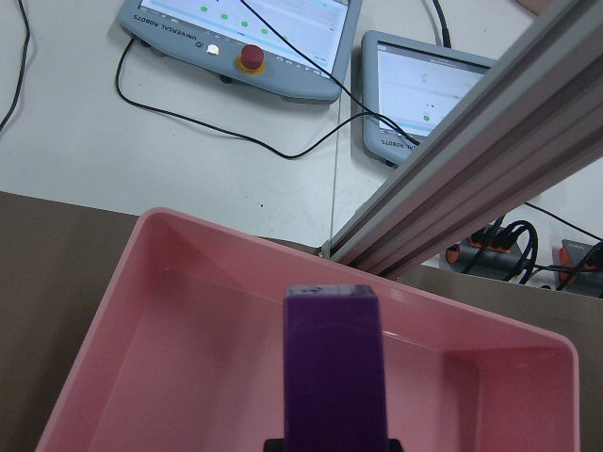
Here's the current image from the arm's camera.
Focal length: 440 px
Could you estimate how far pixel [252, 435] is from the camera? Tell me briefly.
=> Roughly 33.4 centimetres.
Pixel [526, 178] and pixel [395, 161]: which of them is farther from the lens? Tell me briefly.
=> That would be pixel [395, 161].
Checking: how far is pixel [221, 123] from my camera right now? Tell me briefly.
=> The depth is 56.0 centimetres.
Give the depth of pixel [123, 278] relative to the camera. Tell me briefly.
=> About 26.8 centimetres.
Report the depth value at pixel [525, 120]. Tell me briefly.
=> Depth: 18.2 centimetres.
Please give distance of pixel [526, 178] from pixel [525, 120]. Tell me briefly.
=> Straight line: 5.0 centimetres.
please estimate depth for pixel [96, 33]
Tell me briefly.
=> Maybe 56.4 centimetres.
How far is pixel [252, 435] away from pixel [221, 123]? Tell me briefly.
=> Around 37.5 centimetres, point to point.
